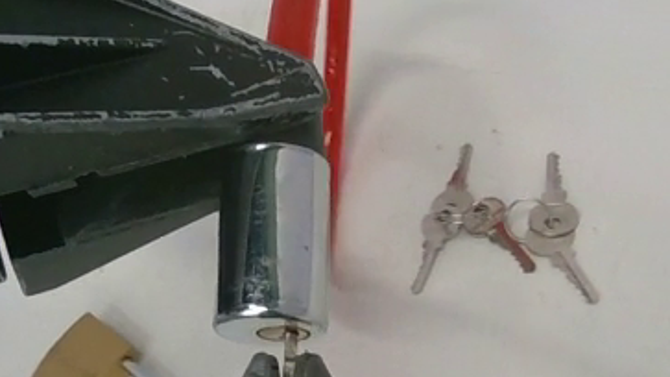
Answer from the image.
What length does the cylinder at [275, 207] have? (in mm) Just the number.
43
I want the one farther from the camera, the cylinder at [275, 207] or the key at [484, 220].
key
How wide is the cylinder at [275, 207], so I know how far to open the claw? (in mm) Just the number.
23
